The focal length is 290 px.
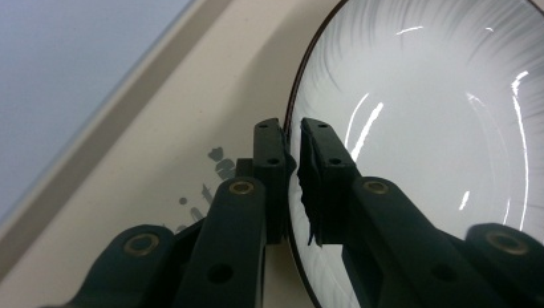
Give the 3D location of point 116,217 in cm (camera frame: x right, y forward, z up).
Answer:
(-5.8, 10.7, -2.4)

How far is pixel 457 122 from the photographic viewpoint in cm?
16.1

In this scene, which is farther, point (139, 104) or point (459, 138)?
point (459, 138)

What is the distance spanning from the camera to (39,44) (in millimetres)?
105

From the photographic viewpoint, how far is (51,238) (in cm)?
10.0

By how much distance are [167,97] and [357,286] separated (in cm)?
9.5

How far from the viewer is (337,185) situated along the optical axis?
8.1cm

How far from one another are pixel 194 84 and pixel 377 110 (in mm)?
87

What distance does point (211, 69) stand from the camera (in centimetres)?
12.3

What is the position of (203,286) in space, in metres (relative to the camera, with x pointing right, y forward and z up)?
(-0.012, 0.049, -0.023)

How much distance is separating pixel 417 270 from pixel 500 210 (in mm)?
156

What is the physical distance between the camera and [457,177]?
0.521ft

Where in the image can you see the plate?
(439, 121)

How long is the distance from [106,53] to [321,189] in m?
0.098

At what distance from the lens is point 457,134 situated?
0.161 m

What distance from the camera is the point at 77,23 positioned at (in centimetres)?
11.0

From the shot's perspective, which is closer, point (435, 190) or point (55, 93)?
point (55, 93)
